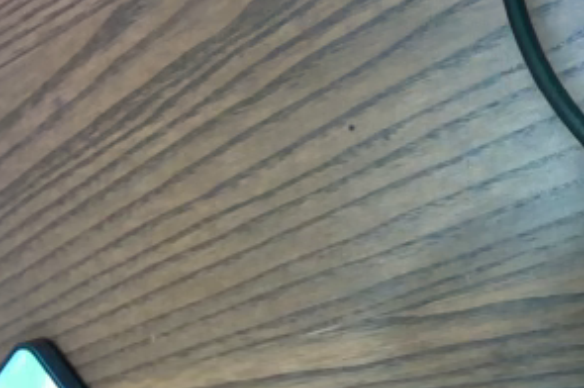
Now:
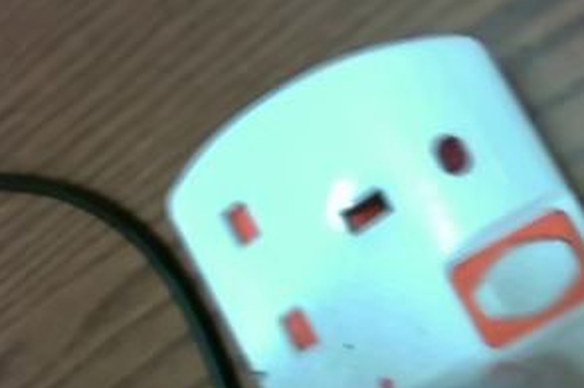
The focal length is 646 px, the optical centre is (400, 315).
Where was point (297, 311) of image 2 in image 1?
out of view
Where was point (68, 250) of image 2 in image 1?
out of view
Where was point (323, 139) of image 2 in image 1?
out of view
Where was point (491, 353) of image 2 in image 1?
out of view
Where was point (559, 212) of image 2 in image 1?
out of view
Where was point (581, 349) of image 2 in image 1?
out of view
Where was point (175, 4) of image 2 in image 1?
out of view
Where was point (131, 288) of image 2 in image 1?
out of view
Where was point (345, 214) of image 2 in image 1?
out of view
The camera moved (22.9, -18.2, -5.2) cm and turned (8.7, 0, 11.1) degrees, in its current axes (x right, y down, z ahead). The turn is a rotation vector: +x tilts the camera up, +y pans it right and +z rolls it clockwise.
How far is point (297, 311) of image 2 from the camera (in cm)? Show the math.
In image 1: out of view, so can't triangulate
Estimated depth ~ 11.4 cm
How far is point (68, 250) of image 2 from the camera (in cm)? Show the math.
In image 1: out of view, so can't triangulate
Estimated depth ~ 16.3 cm
